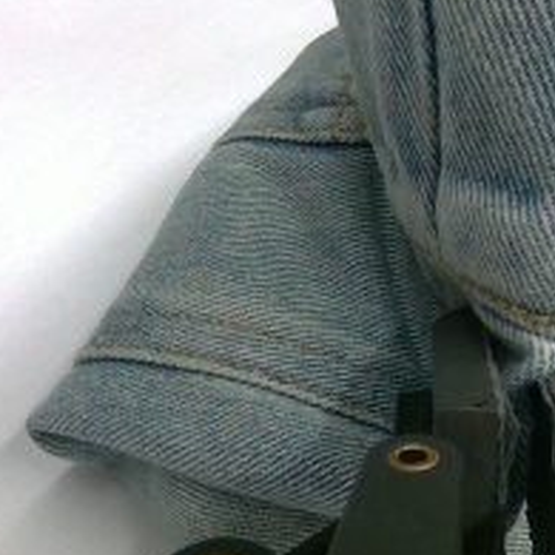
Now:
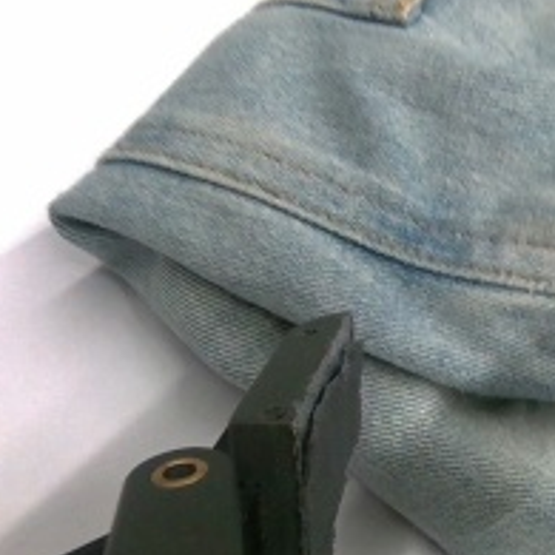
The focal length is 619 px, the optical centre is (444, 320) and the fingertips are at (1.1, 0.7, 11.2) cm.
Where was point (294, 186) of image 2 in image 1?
[301, 368]
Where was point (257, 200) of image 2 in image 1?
[260, 388]
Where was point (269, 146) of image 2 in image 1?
[267, 323]
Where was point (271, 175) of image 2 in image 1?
[274, 357]
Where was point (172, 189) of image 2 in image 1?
[157, 385]
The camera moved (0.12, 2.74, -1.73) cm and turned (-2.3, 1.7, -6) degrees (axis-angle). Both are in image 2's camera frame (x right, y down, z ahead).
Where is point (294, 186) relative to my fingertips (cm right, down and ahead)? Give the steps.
Match in image 1: (301, 368)
Lens distortion: small
Corrected for the turn = (301, 368) rotated by (2.3, -1.7, 6) degrees = (279, 327)
Shift in y = 327 − 186 = 141 px
Pixels from centre = 327 − 320 = 7 px
Depth = (focal length × move down − pixels from centre × move ahead) ÷ shift = (619 × 2.74 − 7 × (-1.73)) ÷ 141 = (1696.06 − (-12.11)) ÷ 141 = 1708.17 ÷ 141 = 12.1 cm
Right of the camera = (x − centre x) × depth ÷ focal length = (294 − 444) × 12.1 ÷ 619 = -2.9 cm
Down from the camera = (y − centre y) × depth ÷ focal length = (186 − 320) × 12.1 ÷ 619 = -2.6 cm
Offset = (right, down, depth) − fingertips = (-2.9, -2.6, 12.1) − (1.1, 0.7, 11.2) = (-4.0, -3.3, 0.9) cm
Would closing now pinch that exact spot? no
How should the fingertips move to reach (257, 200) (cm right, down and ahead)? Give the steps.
Match in image 1: (260, 388)
Lens distortion: small
Corrected for the turn = (260, 388) rotated by (2.3, -1.7, 6) degrees = (236, 343)
Shift in y = 343 − 200 = 143 px
Pixels from centre = 343 − 320 = 23 px
Depth = (focal length × move down − pixels from centre × move ahead) ÷ shift = (619 × 2.74 − 23 × (-1.73)) ÷ 143 = (1696.06 − (-39.79)) ÷ 143 = 1735.85 ÷ 143 = 12.1 cm
Right of the camera = (x − centre x) × depth ÷ focal length = (257 − 444) × 12.1 ÷ 619 = -3.7 cm
Down from the camera = (y − centre y) × depth ÷ focal length = (200 − 320) × 12.1 ÷ 619 = -2.3 cm
Offset = (right, down, depth) − fingertips = (-3.7, -2.3, 12.1) − (1.1, 0.7, 11.2) = (-4.8, -3.0, 0.9) cm
Would closing now pinch that exact spot? no
